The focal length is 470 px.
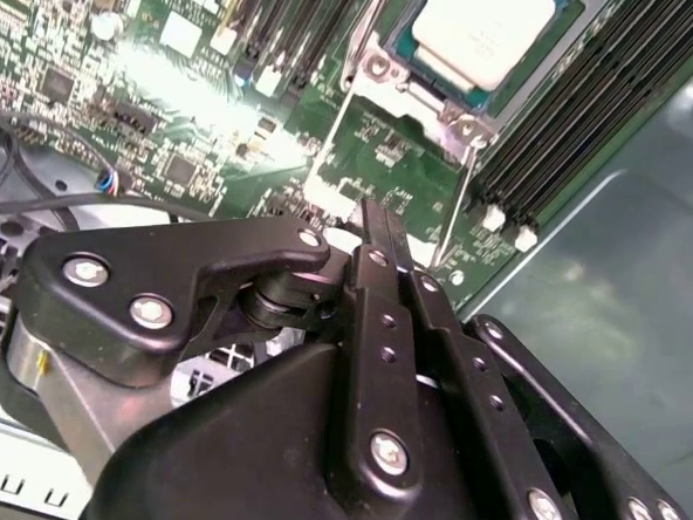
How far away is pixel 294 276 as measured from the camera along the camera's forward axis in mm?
110

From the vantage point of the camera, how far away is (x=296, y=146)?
20.7 centimetres

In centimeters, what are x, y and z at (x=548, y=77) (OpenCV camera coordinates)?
(8.4, -7.6, 19.3)

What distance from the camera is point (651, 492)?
8.8cm

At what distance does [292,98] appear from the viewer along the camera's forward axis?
17.8 cm

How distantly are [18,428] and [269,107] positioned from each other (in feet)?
0.546

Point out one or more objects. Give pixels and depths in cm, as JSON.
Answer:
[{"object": "cpu", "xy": [480, 32], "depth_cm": 17.7}, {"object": "thin metal lever", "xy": [453, 207], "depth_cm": 22.5}]

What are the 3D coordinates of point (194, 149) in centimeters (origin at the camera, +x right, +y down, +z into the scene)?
(-6.8, -4.9, 20.6)

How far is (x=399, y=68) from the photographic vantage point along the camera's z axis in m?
0.186

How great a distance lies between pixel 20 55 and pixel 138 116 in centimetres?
4.9

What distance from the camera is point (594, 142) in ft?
0.682

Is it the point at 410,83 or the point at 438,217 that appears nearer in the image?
the point at 410,83

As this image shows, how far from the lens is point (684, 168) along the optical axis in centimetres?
18.2

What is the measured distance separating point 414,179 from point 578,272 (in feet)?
0.271

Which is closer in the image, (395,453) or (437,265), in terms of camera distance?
(395,453)

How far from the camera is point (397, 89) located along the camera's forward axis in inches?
7.44

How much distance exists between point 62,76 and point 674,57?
251 mm

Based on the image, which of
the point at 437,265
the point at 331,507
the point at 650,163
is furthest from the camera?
the point at 437,265
